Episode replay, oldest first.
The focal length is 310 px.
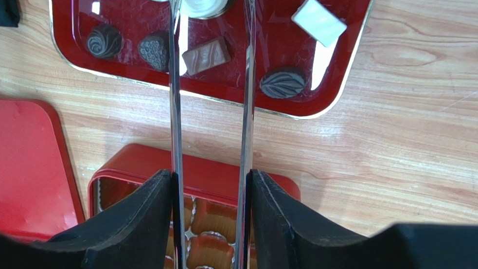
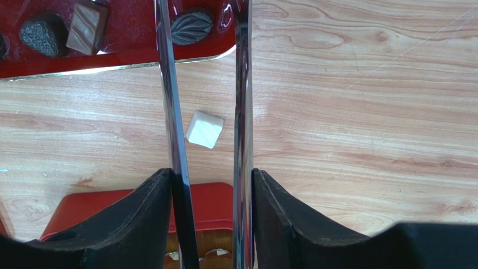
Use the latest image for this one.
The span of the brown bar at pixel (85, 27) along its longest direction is 3.7 centimeters.
